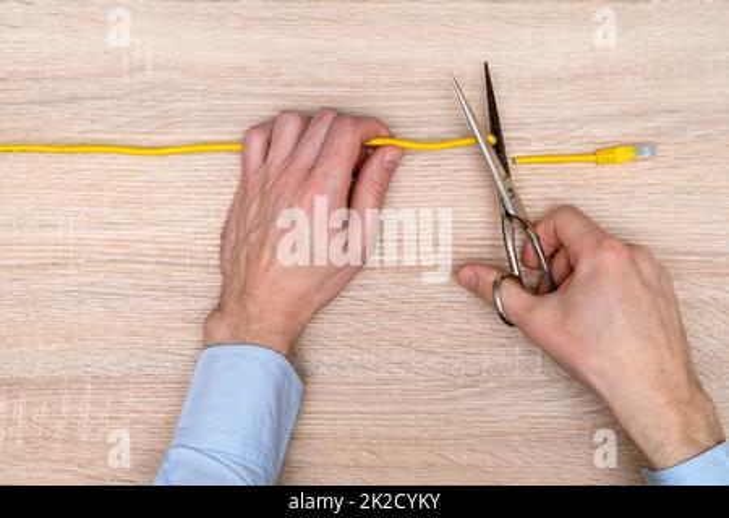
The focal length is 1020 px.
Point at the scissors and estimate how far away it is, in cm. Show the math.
Location: (506, 193)
Opposite edges: (483, 63), (512, 322)
Apparent size = √((512 − 483)² + (322 − 63)²) = 261 px
Physical size ≈ 17.7 cm
Depth = focal length × physical size ÷ apparent size = 1020 × 17.7 ÷ 261 = 69.2 cm
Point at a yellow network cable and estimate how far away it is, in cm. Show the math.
Location: (595, 156)
Opposite edges: (514, 162), (655, 151)
Apparent size = √((655 − 514)² + (162 − 151)²) = 141 px
Physical size ≈ 9.8 cm
Depth = focal length × physical size ÷ apparent size = 1020 × 9.8 ÷ 141 = 70.9 cm
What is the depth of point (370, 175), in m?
0.709
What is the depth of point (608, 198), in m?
0.721
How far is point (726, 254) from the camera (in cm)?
71.8
